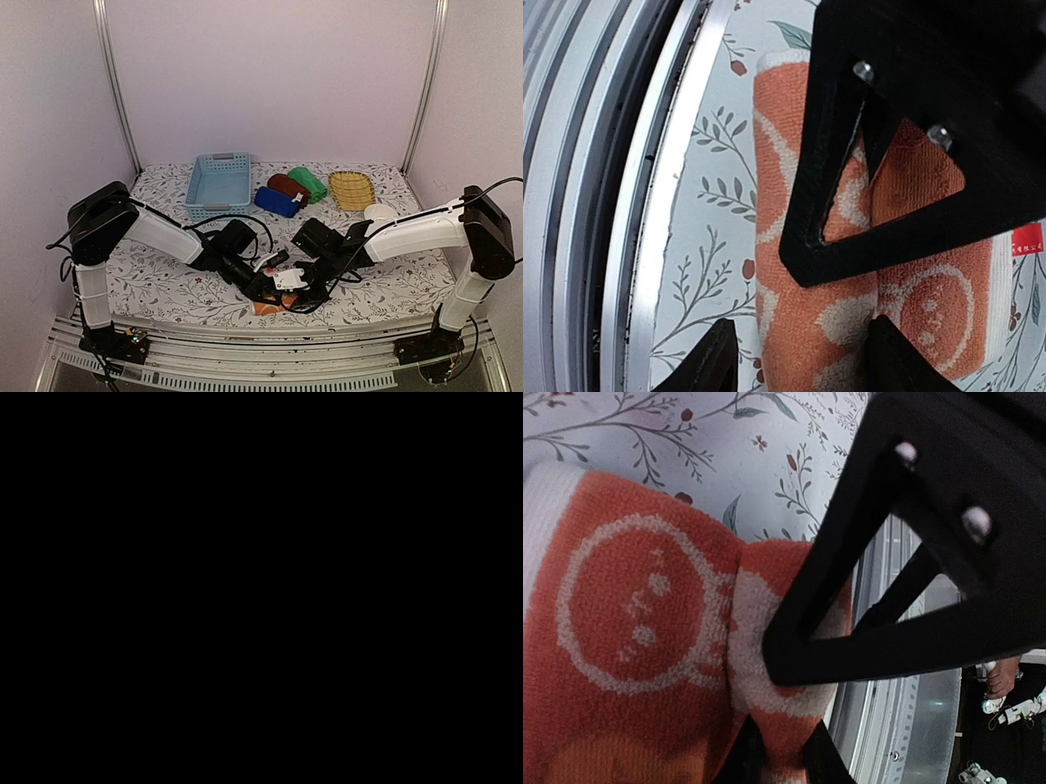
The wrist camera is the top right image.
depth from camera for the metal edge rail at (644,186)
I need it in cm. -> About 14.3 cm.
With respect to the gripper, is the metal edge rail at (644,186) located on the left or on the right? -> Left.
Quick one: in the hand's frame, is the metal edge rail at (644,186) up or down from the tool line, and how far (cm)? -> Up 2.0 cm.
